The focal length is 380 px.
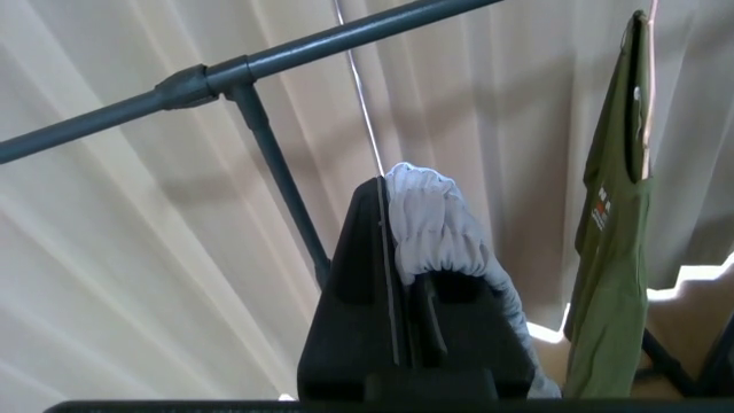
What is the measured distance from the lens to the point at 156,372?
934 millimetres

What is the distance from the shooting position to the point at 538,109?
0.684 meters

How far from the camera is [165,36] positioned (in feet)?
1.607

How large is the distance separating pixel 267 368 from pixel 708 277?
1.335 meters

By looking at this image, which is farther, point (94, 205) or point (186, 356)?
point (186, 356)

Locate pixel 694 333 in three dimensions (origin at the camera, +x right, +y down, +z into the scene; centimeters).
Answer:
(94.0, 36.2, 104.4)

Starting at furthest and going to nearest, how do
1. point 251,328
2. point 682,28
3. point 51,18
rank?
point 251,328, point 682,28, point 51,18

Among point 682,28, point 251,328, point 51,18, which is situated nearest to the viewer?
point 51,18

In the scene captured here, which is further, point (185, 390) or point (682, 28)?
point (185, 390)

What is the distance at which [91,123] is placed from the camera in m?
0.303

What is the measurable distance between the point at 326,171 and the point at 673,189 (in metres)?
0.798

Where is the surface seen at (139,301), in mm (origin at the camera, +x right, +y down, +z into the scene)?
(-465, 201, 780)

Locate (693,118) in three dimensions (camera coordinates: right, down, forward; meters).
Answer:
(0.656, -0.171, 0.733)

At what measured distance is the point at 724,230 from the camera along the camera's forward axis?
3.165 ft

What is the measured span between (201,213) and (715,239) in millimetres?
1274

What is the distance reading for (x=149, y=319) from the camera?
818 millimetres

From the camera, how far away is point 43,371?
0.869 meters

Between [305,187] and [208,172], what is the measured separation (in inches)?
6.46

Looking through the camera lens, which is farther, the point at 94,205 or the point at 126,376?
the point at 126,376

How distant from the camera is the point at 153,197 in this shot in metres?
0.639

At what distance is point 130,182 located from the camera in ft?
2.023

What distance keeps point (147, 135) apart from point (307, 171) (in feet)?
0.828

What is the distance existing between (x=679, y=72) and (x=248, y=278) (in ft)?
2.961
